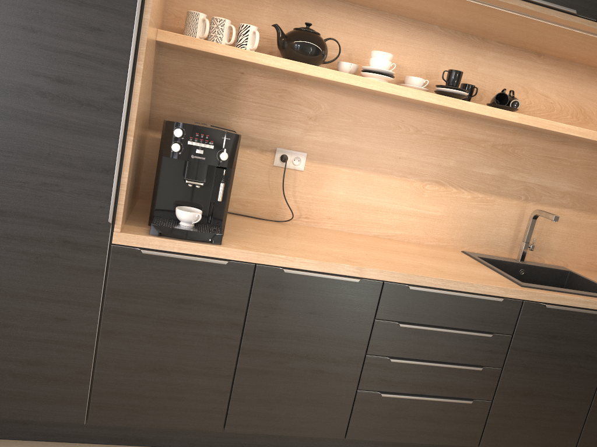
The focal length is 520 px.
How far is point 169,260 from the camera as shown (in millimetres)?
1796

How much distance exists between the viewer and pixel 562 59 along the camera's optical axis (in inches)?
100.0

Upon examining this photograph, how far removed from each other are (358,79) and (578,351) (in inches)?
59.1

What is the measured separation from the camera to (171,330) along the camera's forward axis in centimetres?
186

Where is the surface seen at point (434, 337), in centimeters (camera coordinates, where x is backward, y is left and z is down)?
(-208, -54, 46)

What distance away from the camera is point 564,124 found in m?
2.34

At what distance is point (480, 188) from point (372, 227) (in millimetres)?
590

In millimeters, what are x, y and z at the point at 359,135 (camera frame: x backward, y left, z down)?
(-2432, -287, -416)

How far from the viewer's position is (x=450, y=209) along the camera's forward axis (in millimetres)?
2617

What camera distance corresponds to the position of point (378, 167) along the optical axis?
97.9 inches

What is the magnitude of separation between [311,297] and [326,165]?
0.75 metres

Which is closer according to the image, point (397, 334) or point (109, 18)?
point (109, 18)

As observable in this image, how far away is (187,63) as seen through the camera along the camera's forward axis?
2.21 m

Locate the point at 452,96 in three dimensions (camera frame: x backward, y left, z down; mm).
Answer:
(-2256, -670, -556)

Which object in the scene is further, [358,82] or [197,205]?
[358,82]

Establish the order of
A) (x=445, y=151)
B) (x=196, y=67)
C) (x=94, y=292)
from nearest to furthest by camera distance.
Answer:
(x=94, y=292) → (x=196, y=67) → (x=445, y=151)

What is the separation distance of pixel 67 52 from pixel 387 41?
139cm

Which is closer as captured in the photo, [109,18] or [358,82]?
[109,18]

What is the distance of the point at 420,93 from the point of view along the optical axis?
7.14 feet

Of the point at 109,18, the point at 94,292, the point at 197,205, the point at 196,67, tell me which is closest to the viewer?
the point at 109,18

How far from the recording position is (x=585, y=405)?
232 centimetres

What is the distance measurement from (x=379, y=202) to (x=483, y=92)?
2.39 feet

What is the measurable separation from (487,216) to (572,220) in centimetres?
51
